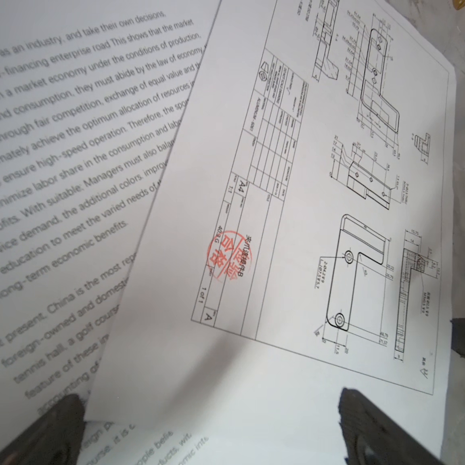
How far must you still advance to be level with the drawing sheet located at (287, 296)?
~51 mm
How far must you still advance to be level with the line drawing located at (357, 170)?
~111 mm
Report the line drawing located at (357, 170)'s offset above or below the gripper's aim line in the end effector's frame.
55 mm up
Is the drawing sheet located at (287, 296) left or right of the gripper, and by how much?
40 mm right
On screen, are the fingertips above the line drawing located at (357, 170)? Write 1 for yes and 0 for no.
0
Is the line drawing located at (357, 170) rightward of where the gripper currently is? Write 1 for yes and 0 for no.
1
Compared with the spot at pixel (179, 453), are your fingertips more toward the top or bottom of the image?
top
